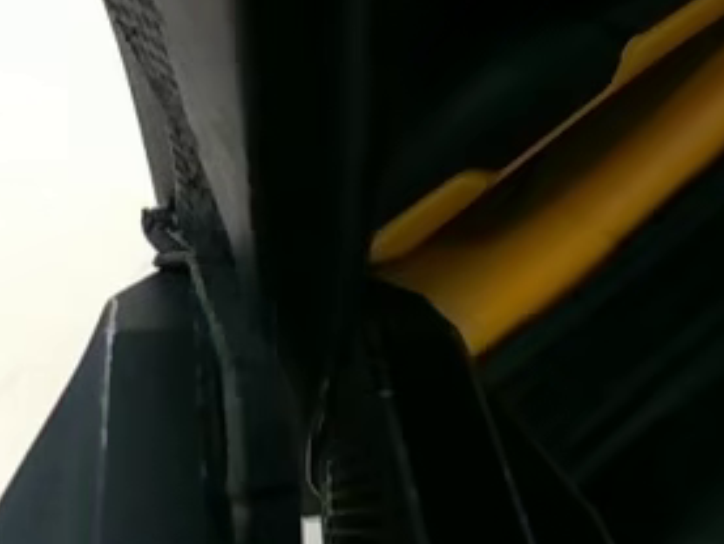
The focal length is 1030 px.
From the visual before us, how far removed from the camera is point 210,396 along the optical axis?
0.225ft

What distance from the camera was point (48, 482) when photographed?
0.210 feet

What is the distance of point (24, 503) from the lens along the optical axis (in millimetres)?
63

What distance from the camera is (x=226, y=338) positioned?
72mm

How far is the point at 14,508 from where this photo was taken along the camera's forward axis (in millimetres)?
63
